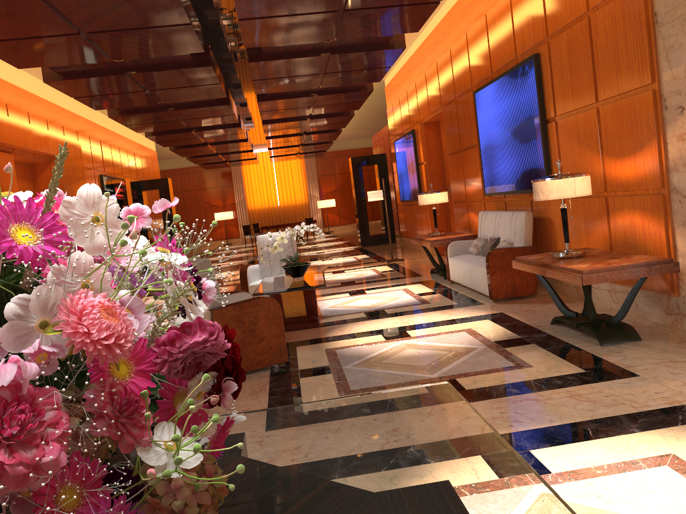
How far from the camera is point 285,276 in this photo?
7042 millimetres

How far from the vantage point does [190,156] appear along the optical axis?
19.2 m

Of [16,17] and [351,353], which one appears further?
[16,17]

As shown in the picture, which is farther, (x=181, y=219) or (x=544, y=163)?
(x=181, y=219)

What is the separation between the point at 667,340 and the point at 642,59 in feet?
6.95

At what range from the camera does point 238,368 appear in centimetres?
80

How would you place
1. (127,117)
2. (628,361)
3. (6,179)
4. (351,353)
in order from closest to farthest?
(628,361) → (351,353) → (6,179) → (127,117)

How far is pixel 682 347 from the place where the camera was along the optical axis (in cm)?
409

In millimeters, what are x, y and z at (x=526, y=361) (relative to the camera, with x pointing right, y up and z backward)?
(1300, -909, -4198)

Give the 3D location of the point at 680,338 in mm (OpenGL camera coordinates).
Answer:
(2455, -765, -4320)

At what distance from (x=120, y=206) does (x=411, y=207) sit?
730 cm

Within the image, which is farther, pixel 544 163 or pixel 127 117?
pixel 127 117

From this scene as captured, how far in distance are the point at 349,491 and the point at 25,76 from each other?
1114 centimetres

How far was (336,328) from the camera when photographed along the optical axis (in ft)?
19.9

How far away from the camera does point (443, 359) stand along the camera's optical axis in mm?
4512

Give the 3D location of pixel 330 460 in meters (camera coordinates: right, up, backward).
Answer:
(-0.03, -0.47, -1.22)

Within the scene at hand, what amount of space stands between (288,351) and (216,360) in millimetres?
4692

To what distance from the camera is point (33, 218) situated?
0.63m

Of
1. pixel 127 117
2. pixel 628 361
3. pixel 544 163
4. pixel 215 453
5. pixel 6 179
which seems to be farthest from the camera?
pixel 127 117

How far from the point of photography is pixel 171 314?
0.74m

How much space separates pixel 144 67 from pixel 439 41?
4.70m

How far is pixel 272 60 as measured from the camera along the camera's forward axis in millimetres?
7975

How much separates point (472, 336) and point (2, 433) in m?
4.83
